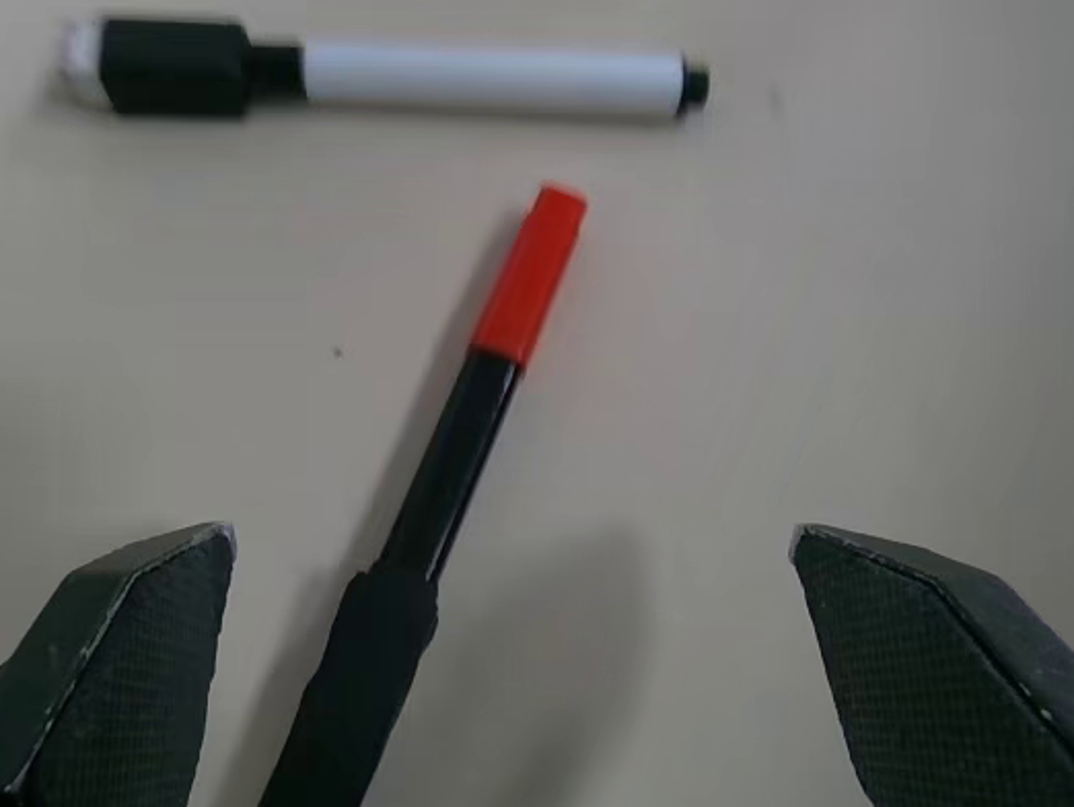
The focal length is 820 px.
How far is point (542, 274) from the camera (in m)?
0.127
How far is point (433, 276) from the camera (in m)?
0.134
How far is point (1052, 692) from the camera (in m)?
0.062
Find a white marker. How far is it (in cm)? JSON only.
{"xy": [124, 64], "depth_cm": 13.1}
